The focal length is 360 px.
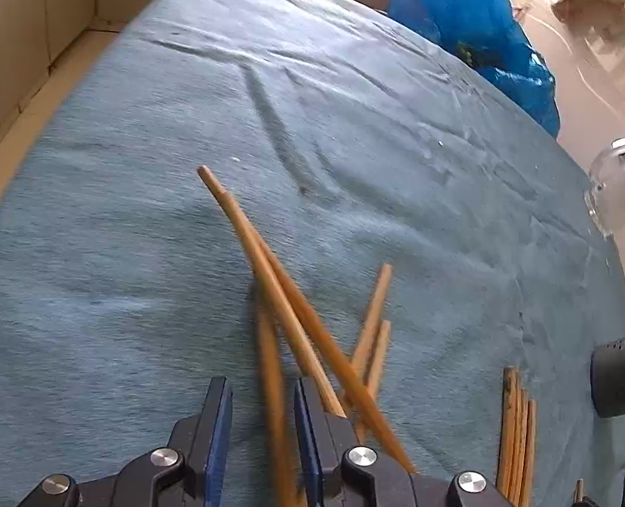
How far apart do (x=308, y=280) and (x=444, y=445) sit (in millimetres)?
108

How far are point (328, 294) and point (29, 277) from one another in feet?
0.413

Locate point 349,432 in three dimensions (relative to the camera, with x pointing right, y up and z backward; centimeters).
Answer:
(1.1, -4.6, -8.5)

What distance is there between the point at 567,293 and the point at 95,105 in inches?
15.40

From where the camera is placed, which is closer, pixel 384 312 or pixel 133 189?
pixel 133 189

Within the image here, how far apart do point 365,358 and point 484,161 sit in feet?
0.760

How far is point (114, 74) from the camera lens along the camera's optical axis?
0.534 feet

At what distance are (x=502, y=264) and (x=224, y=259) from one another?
19.7 centimetres

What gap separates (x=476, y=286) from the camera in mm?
211

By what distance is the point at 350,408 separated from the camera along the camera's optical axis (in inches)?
5.27

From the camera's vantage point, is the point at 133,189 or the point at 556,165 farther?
the point at 556,165

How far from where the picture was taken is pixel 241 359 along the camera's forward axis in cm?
13.0

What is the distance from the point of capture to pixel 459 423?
0.163m

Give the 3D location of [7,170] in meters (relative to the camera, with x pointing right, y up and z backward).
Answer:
(-0.884, 0.285, -0.765)

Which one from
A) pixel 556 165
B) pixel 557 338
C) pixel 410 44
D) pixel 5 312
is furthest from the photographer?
pixel 556 165

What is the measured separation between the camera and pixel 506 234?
0.256m

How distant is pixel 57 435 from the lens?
0.285ft

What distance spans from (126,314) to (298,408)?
0.234 ft

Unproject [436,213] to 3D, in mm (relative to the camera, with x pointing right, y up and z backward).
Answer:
(80, 27, -222)

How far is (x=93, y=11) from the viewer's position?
1.041 metres

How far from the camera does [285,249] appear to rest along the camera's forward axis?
160mm

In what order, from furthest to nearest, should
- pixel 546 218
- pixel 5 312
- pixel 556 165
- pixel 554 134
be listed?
pixel 554 134 → pixel 556 165 → pixel 546 218 → pixel 5 312

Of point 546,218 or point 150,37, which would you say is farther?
point 546,218
